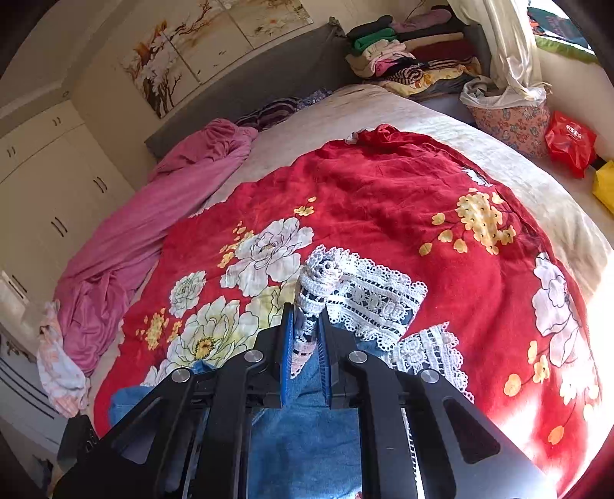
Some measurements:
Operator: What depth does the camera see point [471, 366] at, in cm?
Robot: Point [471, 366] sits about 13.8cm away.
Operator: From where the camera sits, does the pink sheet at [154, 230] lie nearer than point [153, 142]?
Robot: yes
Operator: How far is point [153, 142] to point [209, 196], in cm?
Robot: It's about 178.6cm.
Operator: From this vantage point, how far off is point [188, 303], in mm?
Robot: I'd estimate 388mm.
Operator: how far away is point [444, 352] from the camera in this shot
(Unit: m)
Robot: Looks like 0.143m.
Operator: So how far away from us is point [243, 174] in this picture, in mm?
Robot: 898mm from the camera.
